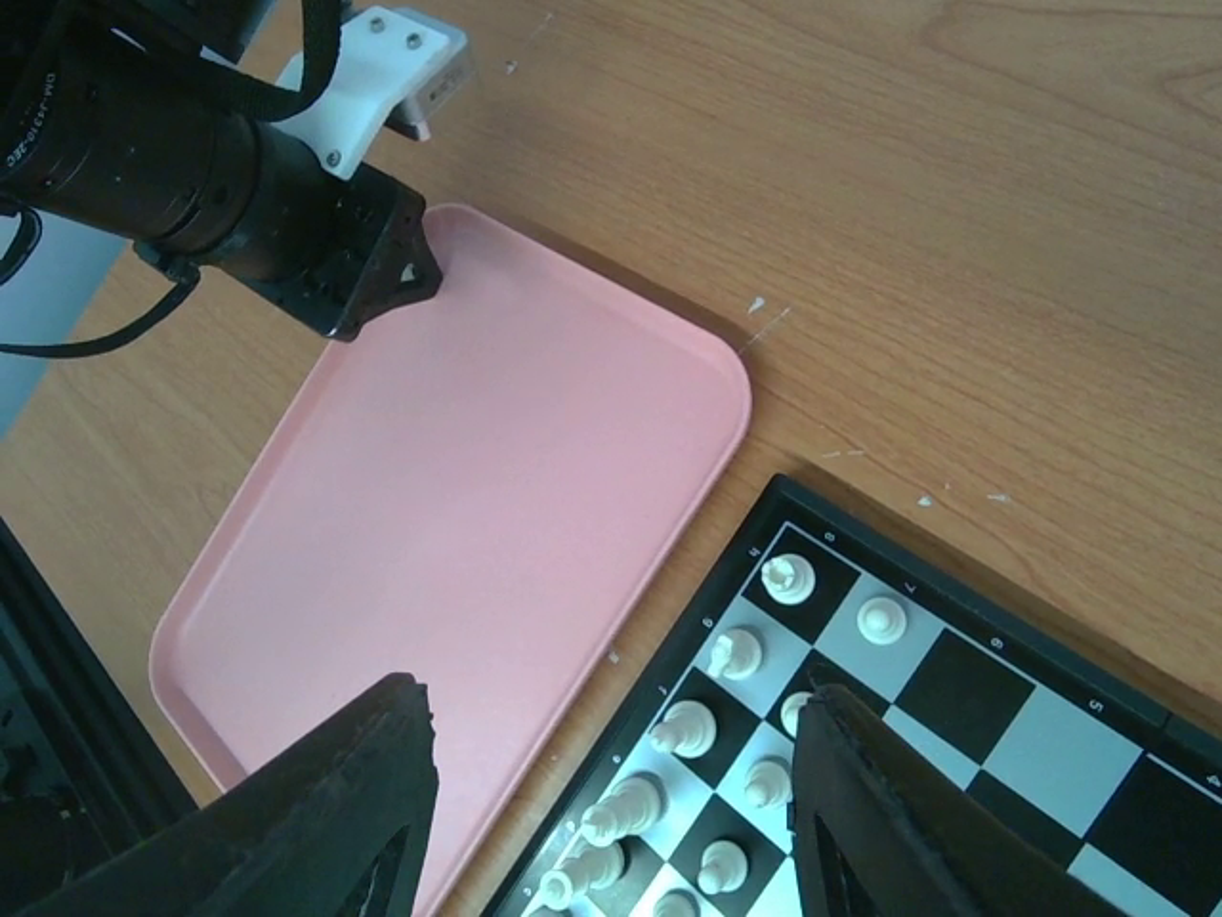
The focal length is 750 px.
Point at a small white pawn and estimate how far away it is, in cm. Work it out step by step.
Location: (736, 660)
Edge pixels: (711, 654), (762, 654)
Size in the image = 762 - 711 = 51 px
Real size ≈ 1.9 cm
Depth = focal length · real size / size in the image = 750 · 1.9 / 51 = 27.9 cm
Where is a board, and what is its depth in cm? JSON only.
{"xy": [1100, 778], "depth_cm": 22.4}
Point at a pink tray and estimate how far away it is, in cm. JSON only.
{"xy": [464, 501], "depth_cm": 35.3}
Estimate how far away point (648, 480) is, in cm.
31.8
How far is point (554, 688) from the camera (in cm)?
31.5
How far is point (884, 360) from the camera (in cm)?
29.2
